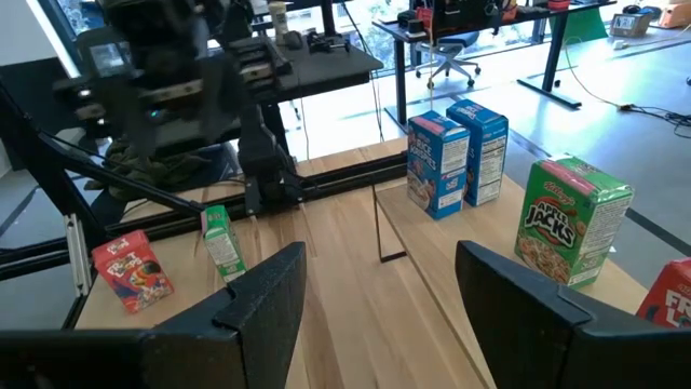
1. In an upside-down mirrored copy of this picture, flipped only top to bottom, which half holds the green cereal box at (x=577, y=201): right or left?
right
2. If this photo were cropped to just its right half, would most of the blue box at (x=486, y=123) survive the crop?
yes
